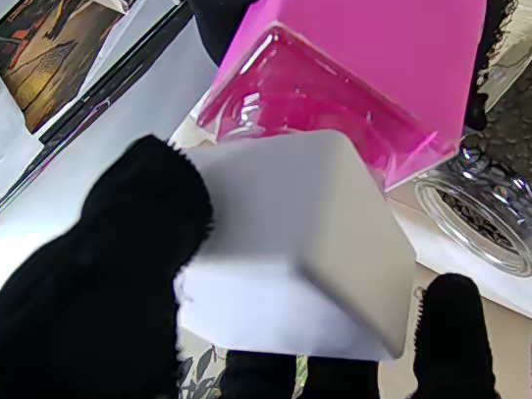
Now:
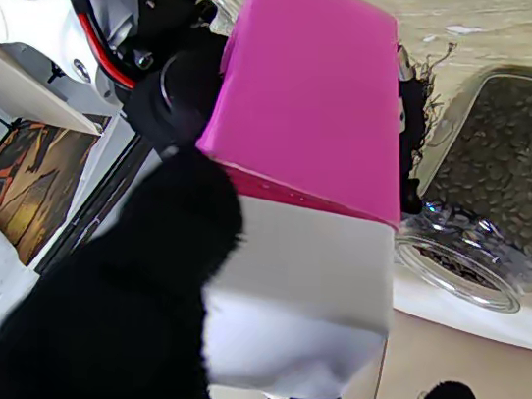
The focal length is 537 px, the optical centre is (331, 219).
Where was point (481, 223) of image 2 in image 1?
[516, 181]
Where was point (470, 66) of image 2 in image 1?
out of view
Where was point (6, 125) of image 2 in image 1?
out of view
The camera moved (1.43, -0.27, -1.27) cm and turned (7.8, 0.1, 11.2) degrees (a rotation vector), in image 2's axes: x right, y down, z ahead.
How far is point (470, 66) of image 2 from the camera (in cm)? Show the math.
Same point in image 1: out of view, so can't triangulate
Depth ≈ 39.3 cm
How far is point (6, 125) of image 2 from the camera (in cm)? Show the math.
Same point in image 1: out of view, so can't triangulate
Depth ≈ 245.7 cm
